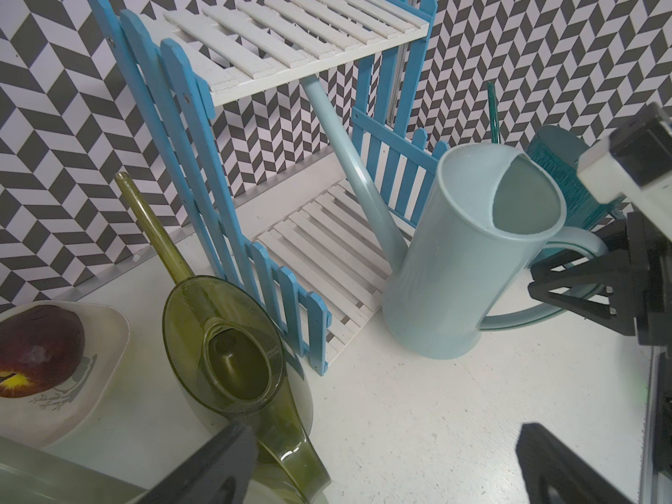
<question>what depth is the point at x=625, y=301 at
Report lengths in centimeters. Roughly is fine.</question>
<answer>About 19 cm</answer>
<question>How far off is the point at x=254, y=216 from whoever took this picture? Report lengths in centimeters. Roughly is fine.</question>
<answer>About 51 cm</answer>
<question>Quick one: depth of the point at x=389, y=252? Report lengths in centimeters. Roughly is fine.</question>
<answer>About 31 cm</answer>
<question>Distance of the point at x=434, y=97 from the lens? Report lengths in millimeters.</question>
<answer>About 690 mm</answer>
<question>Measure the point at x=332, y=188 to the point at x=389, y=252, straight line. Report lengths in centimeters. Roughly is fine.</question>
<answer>About 29 cm</answer>
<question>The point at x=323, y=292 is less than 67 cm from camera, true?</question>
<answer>Yes</answer>
